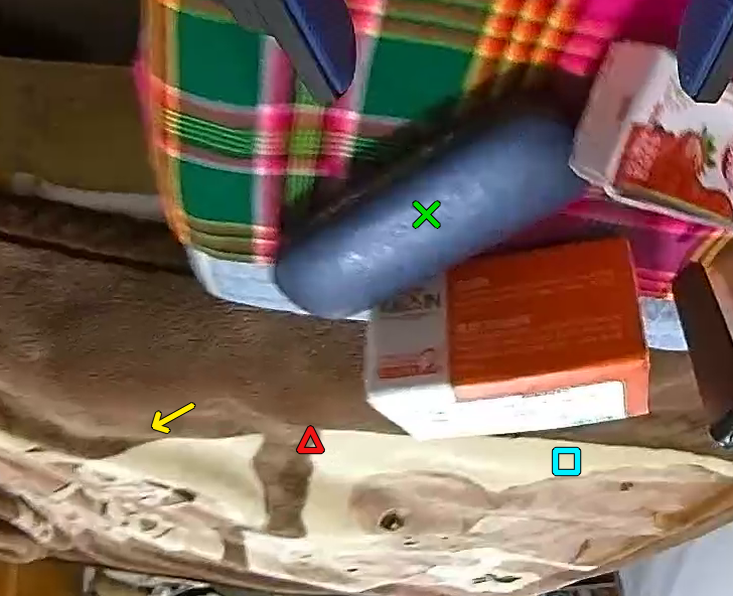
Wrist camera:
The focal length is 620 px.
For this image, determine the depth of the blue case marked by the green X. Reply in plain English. The blue case marked by the green X sits 24.2 cm from the camera.
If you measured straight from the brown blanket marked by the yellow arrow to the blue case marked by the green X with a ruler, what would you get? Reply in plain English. Straight-line distance, the brown blanket marked by the yellow arrow to the blue case marked by the green X: 41.7 cm.
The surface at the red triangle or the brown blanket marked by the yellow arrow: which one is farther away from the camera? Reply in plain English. Between the surface at the red triangle and the brown blanket marked by the yellow arrow, the more distant from the lens is the surface at the red triangle.
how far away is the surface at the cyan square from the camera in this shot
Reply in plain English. Seen from the camera, the surface at the cyan square lies at a depth of 71.0 cm.
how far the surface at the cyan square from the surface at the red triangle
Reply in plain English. The distance of the surface at the cyan square from the surface at the red triangle is about 30.6 cm.
